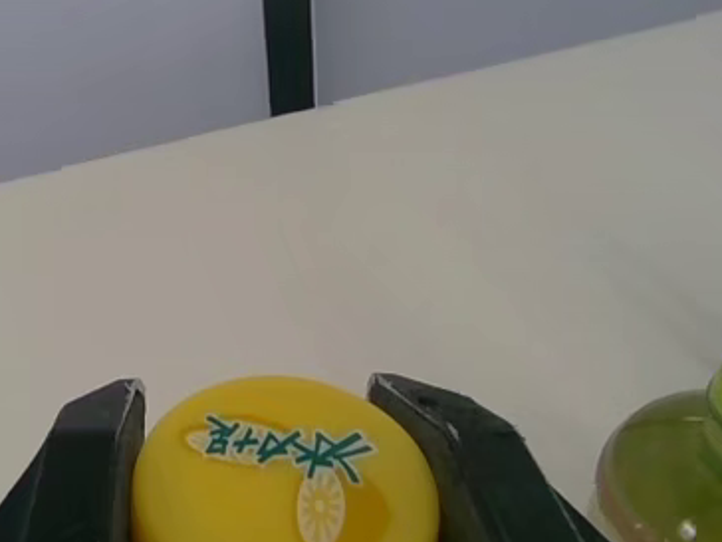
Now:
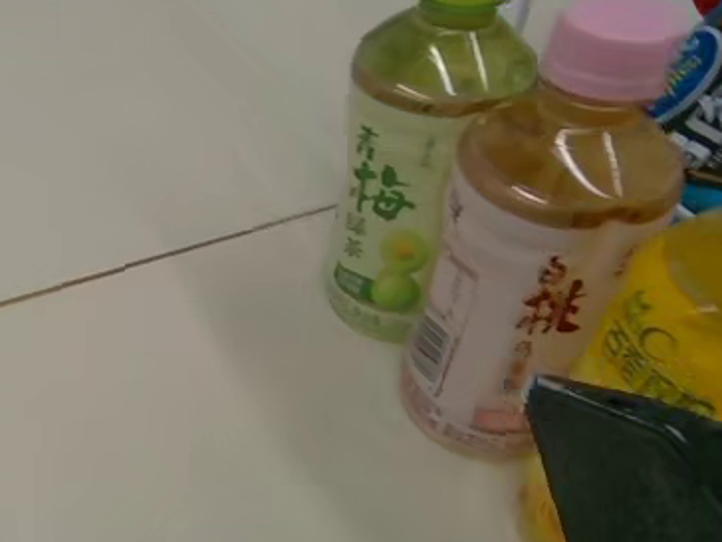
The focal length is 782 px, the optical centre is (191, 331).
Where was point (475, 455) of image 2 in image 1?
out of view
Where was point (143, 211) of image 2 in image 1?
hidden
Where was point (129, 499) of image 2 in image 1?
out of view
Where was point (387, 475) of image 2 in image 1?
out of view
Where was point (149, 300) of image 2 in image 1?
out of view
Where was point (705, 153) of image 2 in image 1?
out of view
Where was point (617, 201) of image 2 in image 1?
out of view
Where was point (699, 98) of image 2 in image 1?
out of view
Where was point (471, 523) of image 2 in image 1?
out of view
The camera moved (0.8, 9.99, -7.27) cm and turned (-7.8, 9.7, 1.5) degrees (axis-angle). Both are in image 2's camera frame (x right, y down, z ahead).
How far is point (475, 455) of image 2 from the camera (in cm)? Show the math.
In image 1: out of view, so can't triangulate
Depth ≈ 28.8 cm
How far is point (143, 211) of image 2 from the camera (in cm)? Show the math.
In image 1: hidden, so can't triangulate
Depth ≈ 39.7 cm
